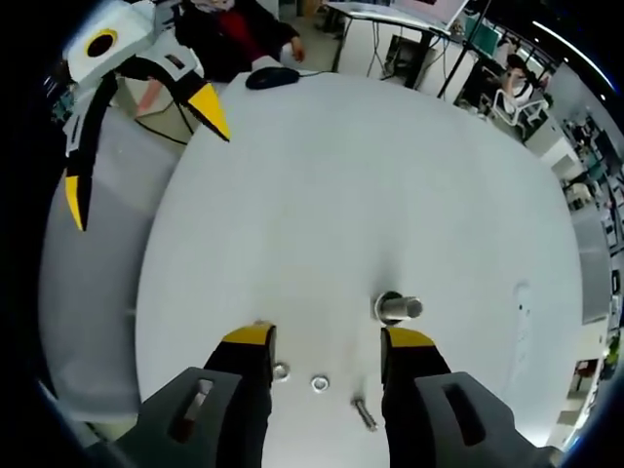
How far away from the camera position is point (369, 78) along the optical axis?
352 millimetres

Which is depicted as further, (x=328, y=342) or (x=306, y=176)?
(x=306, y=176)

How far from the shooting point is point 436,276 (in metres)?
0.218

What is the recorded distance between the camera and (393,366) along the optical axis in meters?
0.068

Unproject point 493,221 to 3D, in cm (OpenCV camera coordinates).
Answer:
(28.7, -2.9, 25.1)

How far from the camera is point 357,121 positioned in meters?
0.293

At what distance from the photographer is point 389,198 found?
247 millimetres

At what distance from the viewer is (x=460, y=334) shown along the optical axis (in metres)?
0.194

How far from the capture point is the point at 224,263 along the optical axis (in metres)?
0.211

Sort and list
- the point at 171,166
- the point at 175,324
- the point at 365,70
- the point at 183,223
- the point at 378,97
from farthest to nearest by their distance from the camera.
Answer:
the point at 365,70 > the point at 378,97 > the point at 171,166 > the point at 183,223 > the point at 175,324

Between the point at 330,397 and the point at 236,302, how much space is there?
0.142 metres

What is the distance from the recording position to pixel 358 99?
1.034ft

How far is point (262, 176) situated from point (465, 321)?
1.048 ft

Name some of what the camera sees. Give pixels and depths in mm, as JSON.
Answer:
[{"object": "smaller bolt", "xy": [362, 414], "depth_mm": 146}]

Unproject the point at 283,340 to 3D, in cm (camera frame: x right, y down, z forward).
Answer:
(-3.6, 10.2, 18.9)

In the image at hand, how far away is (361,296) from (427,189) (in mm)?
176

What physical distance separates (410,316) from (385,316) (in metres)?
0.046

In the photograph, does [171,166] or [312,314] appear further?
[171,166]
